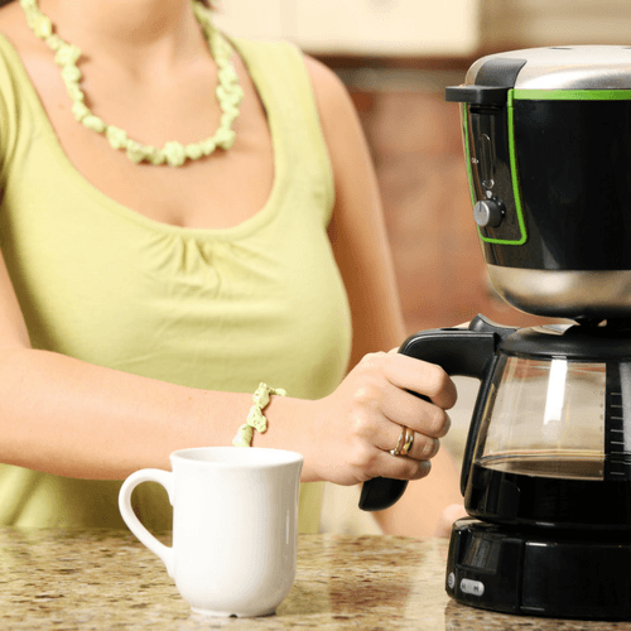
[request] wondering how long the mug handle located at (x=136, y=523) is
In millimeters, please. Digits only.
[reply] 65
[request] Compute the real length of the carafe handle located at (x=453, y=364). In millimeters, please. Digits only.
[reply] 139
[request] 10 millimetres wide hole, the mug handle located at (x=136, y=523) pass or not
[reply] no
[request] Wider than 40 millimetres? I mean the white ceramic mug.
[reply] yes
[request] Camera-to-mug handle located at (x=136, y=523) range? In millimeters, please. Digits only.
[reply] 928
